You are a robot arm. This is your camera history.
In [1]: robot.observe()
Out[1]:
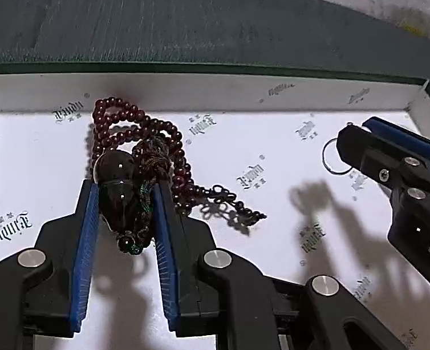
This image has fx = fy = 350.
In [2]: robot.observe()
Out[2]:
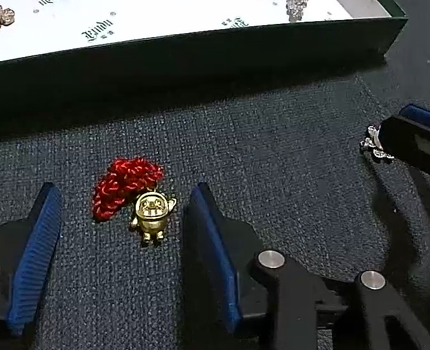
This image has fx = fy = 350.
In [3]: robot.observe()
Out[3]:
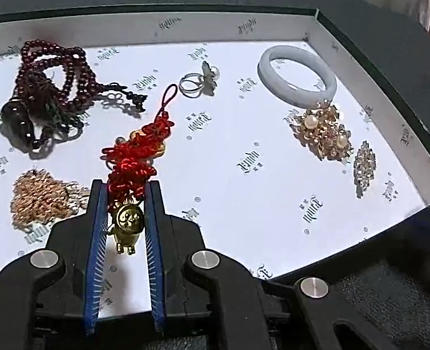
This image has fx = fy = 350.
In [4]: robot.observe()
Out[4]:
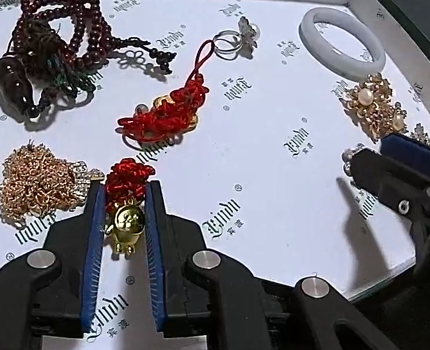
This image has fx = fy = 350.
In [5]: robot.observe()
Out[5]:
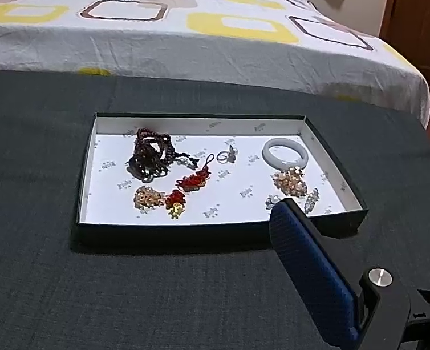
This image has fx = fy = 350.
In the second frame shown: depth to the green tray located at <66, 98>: 12.9 cm
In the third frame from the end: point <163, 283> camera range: 8.0 cm
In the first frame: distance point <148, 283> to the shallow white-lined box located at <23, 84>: 11.9 cm
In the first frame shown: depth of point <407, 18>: 44.7 cm
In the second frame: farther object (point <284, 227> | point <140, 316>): Point <284, 227>
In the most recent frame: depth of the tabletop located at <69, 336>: 26.0 cm
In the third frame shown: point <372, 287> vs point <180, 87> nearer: Point <372, 287>
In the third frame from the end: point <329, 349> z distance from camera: 6.2 cm
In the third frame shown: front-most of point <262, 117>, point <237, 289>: Point <237, 289>
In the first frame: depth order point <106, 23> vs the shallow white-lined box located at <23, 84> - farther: Point <106, 23>
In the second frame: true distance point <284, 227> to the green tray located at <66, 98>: 10.3 cm
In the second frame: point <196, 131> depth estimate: 15.1 cm
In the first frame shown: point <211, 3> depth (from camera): 32.0 cm
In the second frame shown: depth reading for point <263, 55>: 15.8 cm
